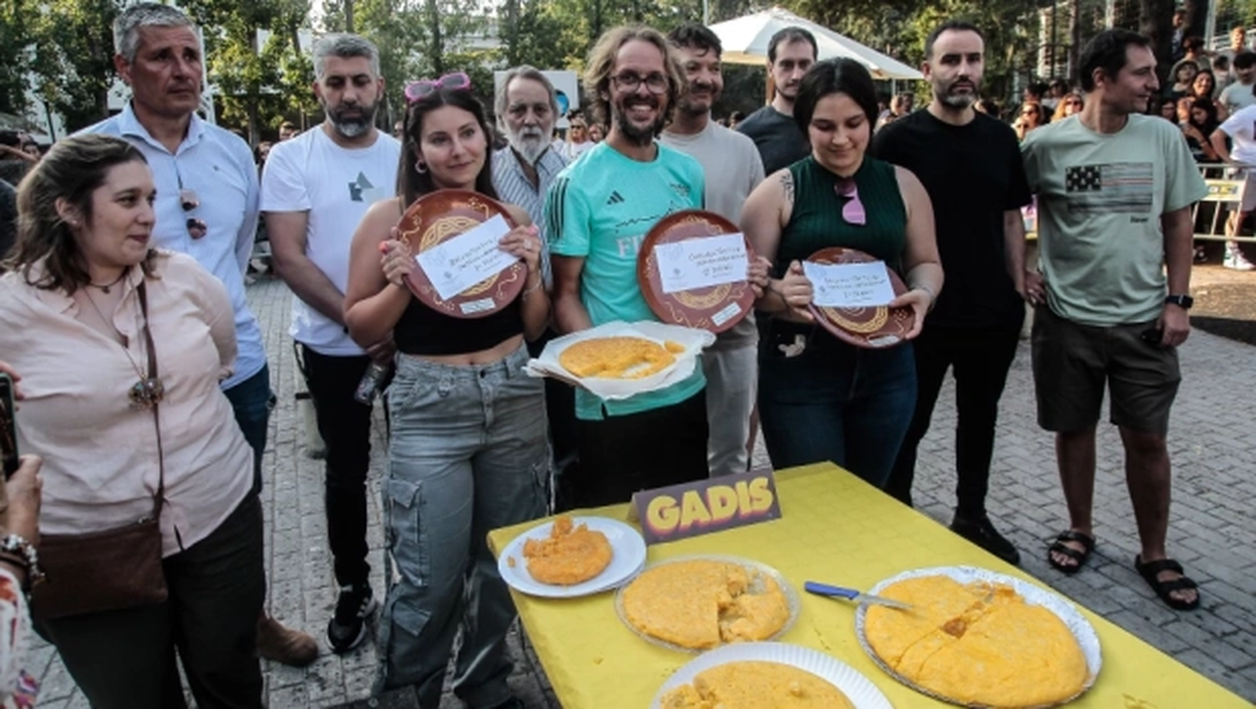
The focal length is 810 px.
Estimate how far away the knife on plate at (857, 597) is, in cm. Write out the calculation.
Edge pixels: (804, 586), (911, 606)
Actual span ≈ 25.5 cm
Span in pixels = √((911 − 804)² + (606 − 586)²) = 109 px
Distance from the camera = focal length × actual span / span in pixels = 810 × 25.5 / 109 = 189.5 cm
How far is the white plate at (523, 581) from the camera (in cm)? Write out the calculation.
Edge pixels: (498, 572), (645, 542)
Actual span ≈ 38.4 cm
Span in pixels = √((645 − 498)² + (572 − 542)²) = 150 px
Distance from the camera = focal length × actual span / span in pixels = 810 × 38.4 / 150 = 207.4 cm
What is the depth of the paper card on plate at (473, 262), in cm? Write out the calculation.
Edge pixels: (422, 271), (510, 228)
Actual span ≈ 30.0 cm
Span in pixels = √((510 − 422)² + (271 − 228)²) = 98 px
Distance from the camera = focal length × actual span / span in pixels = 810 × 30.0 / 98 = 248.0 cm
